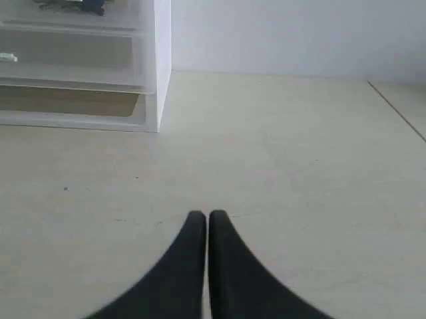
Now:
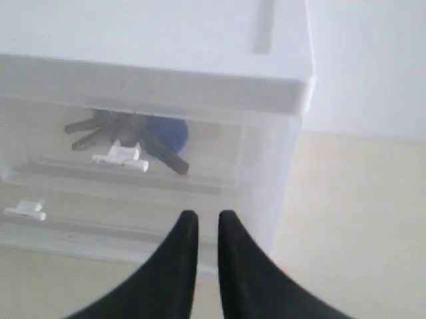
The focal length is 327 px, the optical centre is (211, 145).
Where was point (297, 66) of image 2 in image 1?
out of view
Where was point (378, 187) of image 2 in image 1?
[233, 95]
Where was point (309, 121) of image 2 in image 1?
[193, 67]
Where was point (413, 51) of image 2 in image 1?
[246, 11]
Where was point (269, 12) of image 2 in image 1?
out of view
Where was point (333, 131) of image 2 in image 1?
[210, 74]
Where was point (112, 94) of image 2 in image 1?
out of view
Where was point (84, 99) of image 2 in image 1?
out of view
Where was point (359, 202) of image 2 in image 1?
[220, 100]
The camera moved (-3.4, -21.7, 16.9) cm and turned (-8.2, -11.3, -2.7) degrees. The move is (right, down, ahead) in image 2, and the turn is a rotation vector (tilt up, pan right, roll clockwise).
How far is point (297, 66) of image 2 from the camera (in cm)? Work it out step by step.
Same point in image 1: out of view, so can't triangulate
Estimated depth ≈ 13.6 cm
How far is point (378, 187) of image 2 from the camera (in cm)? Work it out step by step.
Same point in image 1: (233, 95)
Lens distortion: small
With the camera's turn undone = (233, 95) rotated by (8.2, 11.3, 2.7) degrees = (305, 46)
Shift in y = 46 - 187 = -141 px
Pixels from centre = 46 - 145 = -99 px
Depth = (focal length × move down - pixels from centre × move ahead) / shift = (327 × (-21.7) - (-99) × 16.9) / (-141) = (-7095.9 - (-1673.1)) / (-141) = -5422.8 / (-141) = 38.5 cm
